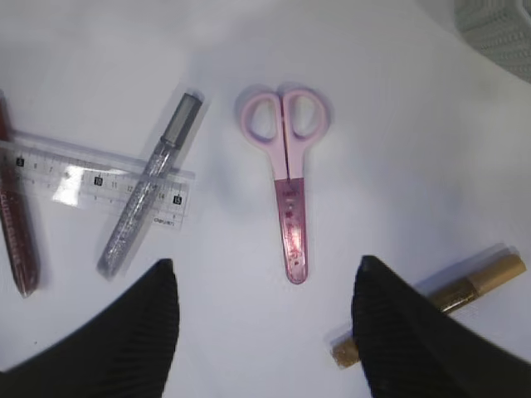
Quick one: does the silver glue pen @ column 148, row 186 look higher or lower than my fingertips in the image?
Higher
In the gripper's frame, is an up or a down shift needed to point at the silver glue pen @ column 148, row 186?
Down
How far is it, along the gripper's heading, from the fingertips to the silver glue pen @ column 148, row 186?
~13.2 cm
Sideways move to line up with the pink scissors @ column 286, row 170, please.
Right: 1.7 cm
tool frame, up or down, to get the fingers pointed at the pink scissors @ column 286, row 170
Down
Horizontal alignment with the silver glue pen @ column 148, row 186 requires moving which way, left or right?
Left
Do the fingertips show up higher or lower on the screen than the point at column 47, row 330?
Higher
